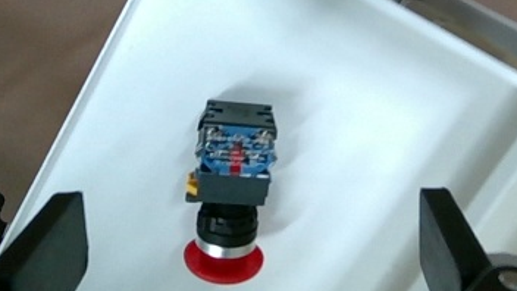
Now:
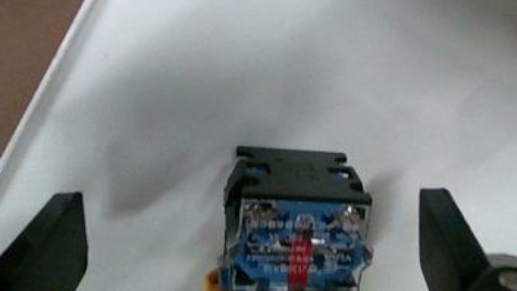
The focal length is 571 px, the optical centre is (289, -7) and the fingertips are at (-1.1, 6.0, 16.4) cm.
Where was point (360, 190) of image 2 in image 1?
[272, 122]
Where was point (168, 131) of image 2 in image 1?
[168, 92]
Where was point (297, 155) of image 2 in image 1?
[241, 105]
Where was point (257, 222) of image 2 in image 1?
[212, 137]
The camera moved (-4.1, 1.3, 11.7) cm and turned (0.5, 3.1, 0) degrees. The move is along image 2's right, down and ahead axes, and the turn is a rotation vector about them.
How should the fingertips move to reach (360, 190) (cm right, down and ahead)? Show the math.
In image 1: (272, 122)
Lens distortion: small
With the camera's turn undone = (272, 122) rotated by (-0.5, -3.1, 0) degrees = (241, 128)
Disparity in x = 241 − 360 = -119 px
Pixels from centre = 241 − 289 = -48 px
Depth = (focal length × move right − pixels from centre × move ahead) / disparity = (571 × (-4.1) − (-48) × 11.7) / (-119) = (-2341.1 − (-561.6)) / (-119) = -1779.5 / (-119) = 15.0 cm
Right of the camera = (x − centre x) × depth / focal length = (360 − 289) × 15.0 / 571 = 1.9 cm
Down from the camera = (y − centre y) × depth / focal length = (190 − (-7)) × 15.0 / 571 = 5.2 cm
Offset = (right, down, depth) − fingertips = (1.9, 5.2, 15.0) − (-1.1, 6.0, 16.4) = (3.0, -0.8, -1.4) cm
Between the fingers? maybe
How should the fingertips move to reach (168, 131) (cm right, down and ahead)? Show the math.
In image 1: (168, 92)
Lens distortion: small
With the camera's turn undone = (168, 92) rotated by (-0.5, -3.1, 0) degrees = (135, 98)
Disparity in x = 135 − 168 = -33 px
Pixels from centre = 135 − 289 = -154 px
Depth = (focal length × move right − pixels from centre × move ahead) / disparity = (571 × (-4.1) − (-154) × 11.7) / (-33) = (-2341.1 − (-1801.8)) / (-33) = -539.3 / (-33) = 16.3 cm
Right of the camera = (x − centre x) × depth / focal length = (168 − 289) × 16.3 / 571 = -3.5 cm
Down from the camera = (y − centre y) × depth / focal length = (131 − (-7)) × 16.3 / 571 = 3.9 cm
Offset = (right, down, depth) − fingertips = (-3.5, 3.9, 16.3) − (-1.1, 6.0, 16.4) = (-2.4, -2.1, -0.1) cm
Between the fingers? no
